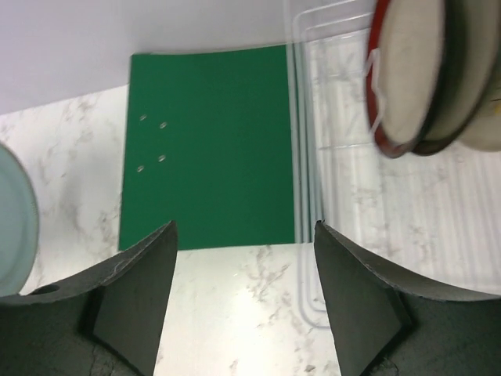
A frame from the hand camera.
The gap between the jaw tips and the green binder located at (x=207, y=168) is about 300 mm.
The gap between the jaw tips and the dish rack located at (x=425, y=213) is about 320 mm.
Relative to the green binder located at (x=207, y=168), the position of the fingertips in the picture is lower.
